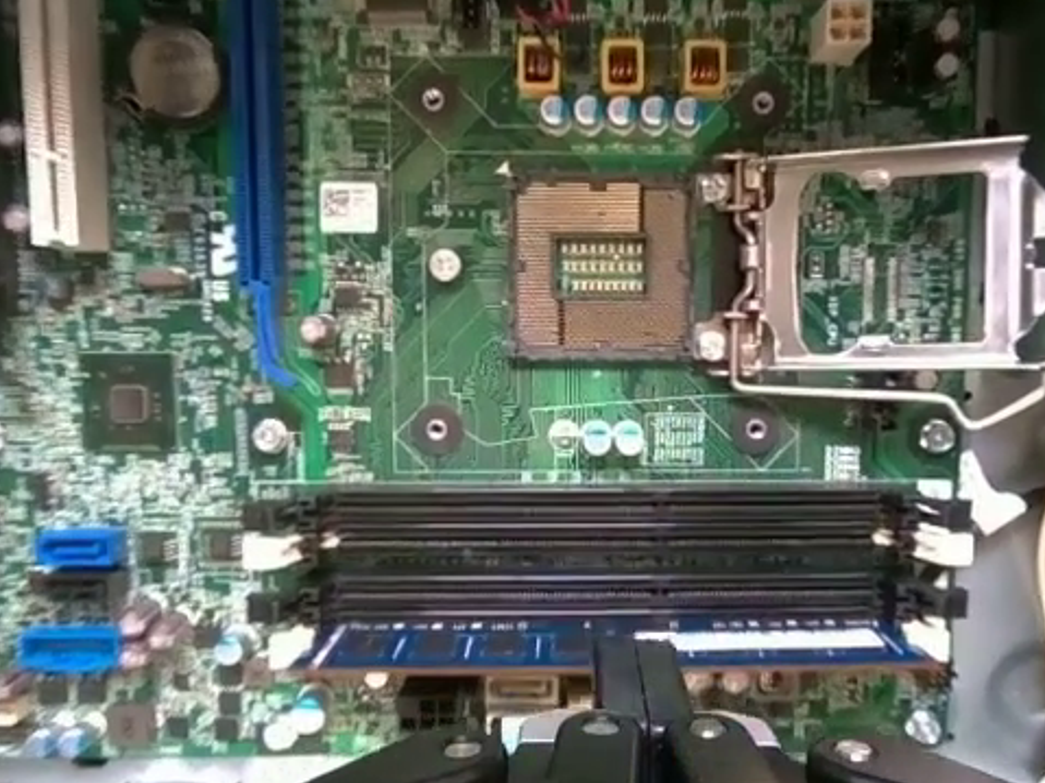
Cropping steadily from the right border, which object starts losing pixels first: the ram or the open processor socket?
the open processor socket

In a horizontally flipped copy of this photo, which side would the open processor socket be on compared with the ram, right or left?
left

